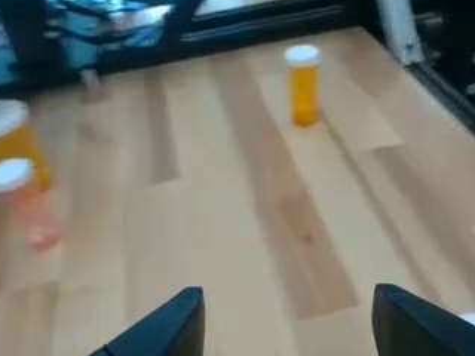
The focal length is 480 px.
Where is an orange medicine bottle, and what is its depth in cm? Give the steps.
Position in the image: (303, 55)
Edges: (302, 45), (302, 125)
Apparent span = 125 − 45 = 80 px
True span ≈ 6.4 cm
Depth = focal length × true span ÷ apparent span = 480 × 6.4 ÷ 80 = 38.4 cm
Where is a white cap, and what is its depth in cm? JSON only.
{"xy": [9, 174], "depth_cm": 29.9}
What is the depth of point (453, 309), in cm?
26.3
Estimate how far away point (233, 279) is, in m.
0.296
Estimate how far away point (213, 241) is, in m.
0.323
